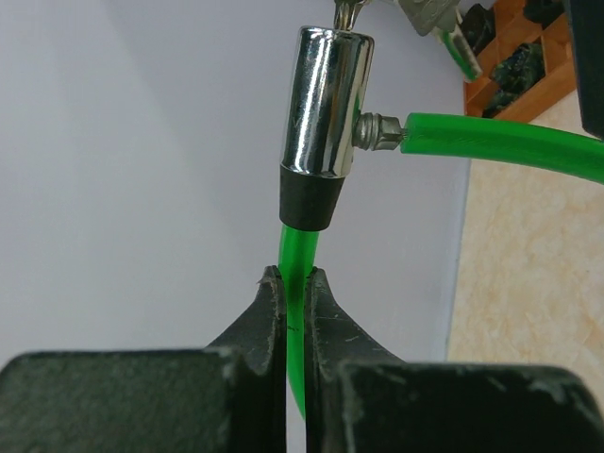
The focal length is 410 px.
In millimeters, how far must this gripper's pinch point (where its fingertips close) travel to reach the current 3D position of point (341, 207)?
573

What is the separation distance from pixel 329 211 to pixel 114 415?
4.04 inches

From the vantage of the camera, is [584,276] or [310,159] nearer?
[310,159]

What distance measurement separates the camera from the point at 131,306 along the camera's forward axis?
23.65 inches

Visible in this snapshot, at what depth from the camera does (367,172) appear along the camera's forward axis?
0.739 meters

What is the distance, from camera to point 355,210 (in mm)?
720

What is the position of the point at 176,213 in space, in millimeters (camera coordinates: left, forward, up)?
(198, 639, 20)

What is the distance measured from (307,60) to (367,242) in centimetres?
61.9

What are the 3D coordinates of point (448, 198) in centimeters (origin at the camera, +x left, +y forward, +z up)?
(-27.8, 77.5, 5.3)

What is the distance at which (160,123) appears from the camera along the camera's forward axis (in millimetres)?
657

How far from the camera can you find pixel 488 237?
26.21 inches

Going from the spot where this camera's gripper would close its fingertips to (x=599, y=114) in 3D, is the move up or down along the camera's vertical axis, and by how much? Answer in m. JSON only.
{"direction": "up", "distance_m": 0.064}

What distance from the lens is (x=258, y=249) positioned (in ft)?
2.180

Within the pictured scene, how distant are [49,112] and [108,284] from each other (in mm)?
279

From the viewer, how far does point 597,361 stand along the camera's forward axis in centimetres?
44.6

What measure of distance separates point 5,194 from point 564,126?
0.807 m

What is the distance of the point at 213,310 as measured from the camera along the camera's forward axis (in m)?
0.631

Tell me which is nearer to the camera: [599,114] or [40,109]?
[599,114]

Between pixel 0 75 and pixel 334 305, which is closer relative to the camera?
pixel 334 305

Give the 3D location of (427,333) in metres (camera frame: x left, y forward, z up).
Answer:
(-0.220, 0.719, -0.189)

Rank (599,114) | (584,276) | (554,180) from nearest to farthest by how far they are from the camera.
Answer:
(599,114), (584,276), (554,180)

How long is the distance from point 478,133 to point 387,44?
755mm

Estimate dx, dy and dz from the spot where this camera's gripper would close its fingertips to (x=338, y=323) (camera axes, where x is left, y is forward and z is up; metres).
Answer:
(-0.010, -0.055, -0.003)

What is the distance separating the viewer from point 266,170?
0.690 meters

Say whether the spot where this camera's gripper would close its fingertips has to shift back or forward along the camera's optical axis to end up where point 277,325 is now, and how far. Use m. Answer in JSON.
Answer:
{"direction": "back", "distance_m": 0.057}

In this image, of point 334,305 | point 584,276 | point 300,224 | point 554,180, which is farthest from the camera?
point 554,180

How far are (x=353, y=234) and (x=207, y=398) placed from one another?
688 millimetres
